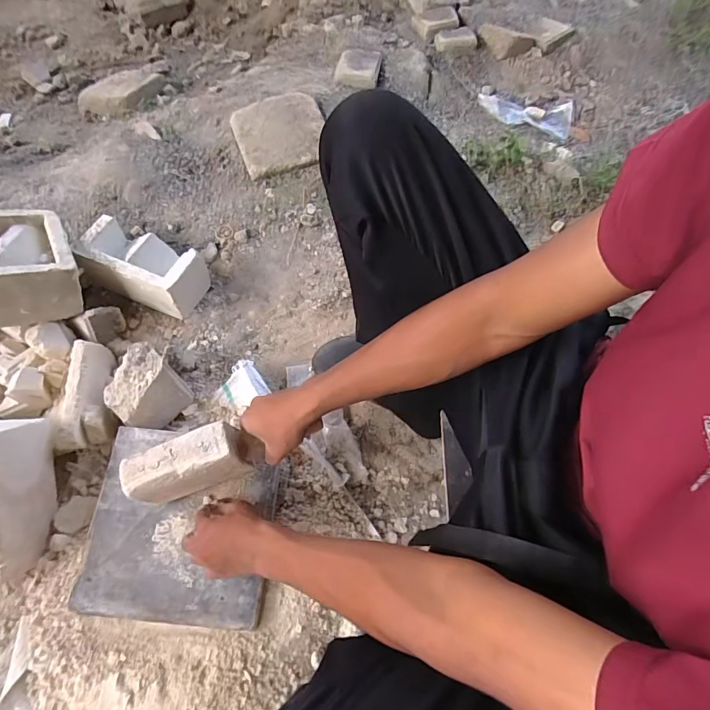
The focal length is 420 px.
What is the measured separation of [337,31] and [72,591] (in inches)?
55.02

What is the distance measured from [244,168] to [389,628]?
0.90 metres

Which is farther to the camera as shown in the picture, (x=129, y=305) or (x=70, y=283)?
(x=129, y=305)

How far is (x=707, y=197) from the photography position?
0.24 metres

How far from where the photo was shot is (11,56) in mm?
1431

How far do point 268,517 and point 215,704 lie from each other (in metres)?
0.21

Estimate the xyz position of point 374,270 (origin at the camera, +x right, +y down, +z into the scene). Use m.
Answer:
(0.022, -0.096, 0.479)

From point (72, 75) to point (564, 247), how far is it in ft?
5.68

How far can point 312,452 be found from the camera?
2.250 ft

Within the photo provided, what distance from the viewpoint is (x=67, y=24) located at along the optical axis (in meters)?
1.49

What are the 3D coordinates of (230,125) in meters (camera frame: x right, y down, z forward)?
(-0.282, -0.521, 0.958)

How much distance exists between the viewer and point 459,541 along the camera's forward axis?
39.8 cm

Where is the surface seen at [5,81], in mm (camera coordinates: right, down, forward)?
(-1136, -888, 1374)

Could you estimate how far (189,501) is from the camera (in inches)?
23.55

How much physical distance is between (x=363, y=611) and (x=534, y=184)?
0.94m

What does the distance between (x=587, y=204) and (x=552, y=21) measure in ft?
2.37

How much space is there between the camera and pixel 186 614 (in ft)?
1.79

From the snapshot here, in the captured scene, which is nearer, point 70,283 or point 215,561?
point 215,561

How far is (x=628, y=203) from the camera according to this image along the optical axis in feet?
0.92

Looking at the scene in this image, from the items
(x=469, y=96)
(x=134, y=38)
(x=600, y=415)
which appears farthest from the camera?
(x=134, y=38)

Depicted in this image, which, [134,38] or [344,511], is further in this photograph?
[134,38]

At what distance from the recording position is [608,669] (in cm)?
22.4

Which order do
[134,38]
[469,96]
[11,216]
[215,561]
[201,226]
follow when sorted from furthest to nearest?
[134,38], [469,96], [201,226], [11,216], [215,561]
